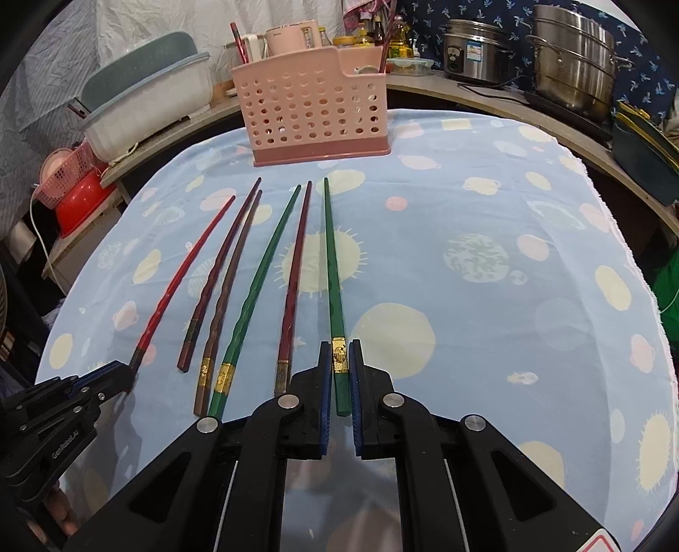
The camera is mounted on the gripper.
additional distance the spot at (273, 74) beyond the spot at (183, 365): 2.8 inches
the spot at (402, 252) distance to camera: 7.6 inches
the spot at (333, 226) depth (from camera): 8.6 inches
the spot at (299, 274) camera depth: 7.6 inches
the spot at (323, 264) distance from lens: 7.7 inches
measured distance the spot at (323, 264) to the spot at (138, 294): 7.7 inches
